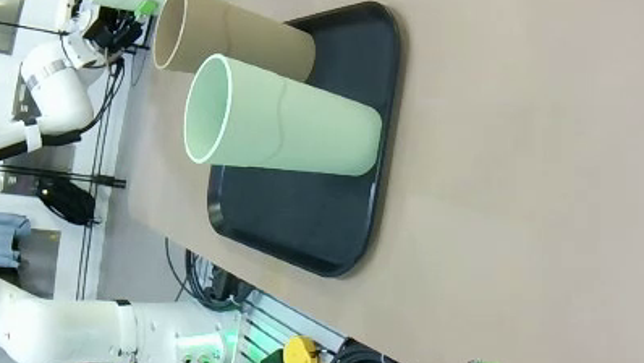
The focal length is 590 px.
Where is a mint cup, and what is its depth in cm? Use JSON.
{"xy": [251, 117], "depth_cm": 42.9}
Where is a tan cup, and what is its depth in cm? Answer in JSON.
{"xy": [198, 25], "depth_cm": 53.1}
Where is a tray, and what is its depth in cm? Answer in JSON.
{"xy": [313, 219], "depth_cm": 59.3}
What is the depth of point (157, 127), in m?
1.035
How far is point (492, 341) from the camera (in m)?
0.393
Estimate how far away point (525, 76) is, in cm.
39.2
